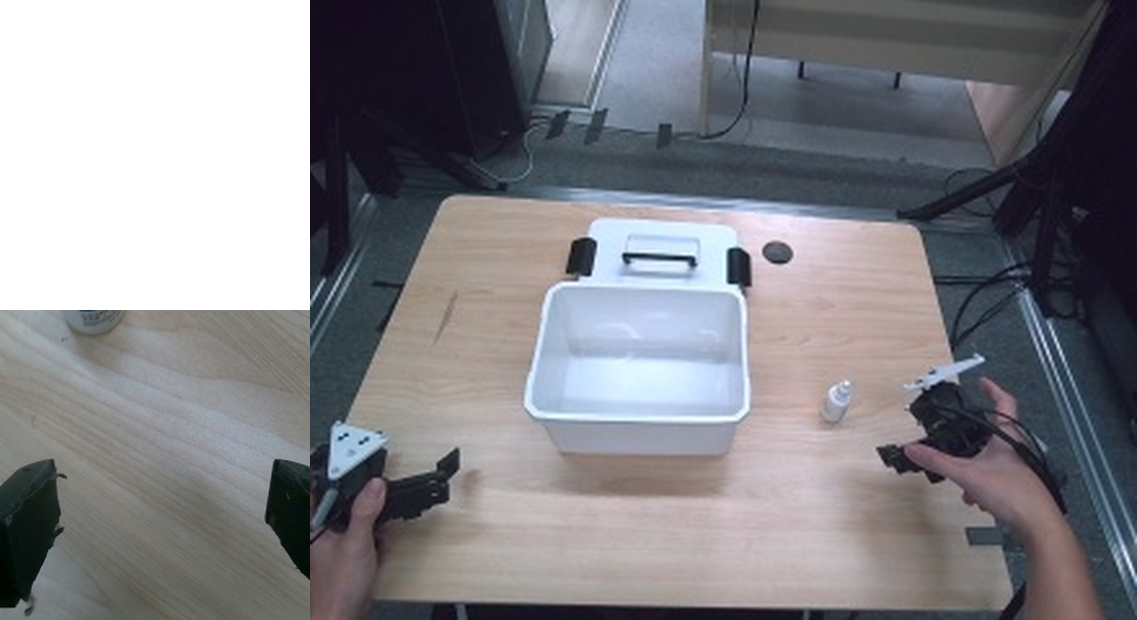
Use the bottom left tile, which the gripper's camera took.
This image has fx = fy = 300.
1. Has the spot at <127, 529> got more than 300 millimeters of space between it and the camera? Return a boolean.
False
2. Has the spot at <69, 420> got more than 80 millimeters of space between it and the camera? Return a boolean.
True
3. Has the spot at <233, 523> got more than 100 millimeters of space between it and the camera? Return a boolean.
True
